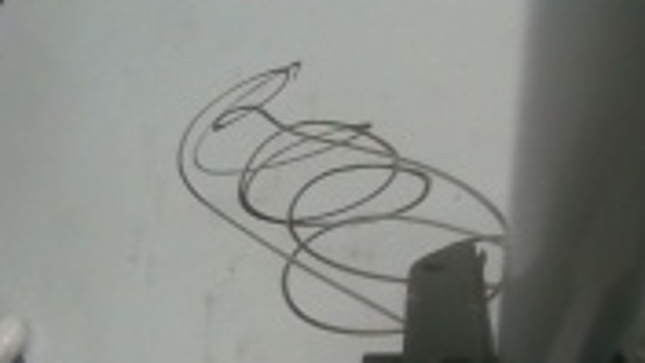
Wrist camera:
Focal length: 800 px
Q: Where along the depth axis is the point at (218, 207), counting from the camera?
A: 7.0 in
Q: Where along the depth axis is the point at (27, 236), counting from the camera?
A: 8.6 in
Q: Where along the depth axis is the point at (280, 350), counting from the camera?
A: 6.0 in
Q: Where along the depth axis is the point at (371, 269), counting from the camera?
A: 5.7 in
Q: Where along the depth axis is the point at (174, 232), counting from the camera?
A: 7.2 in
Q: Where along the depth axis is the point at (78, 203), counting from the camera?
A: 8.3 in
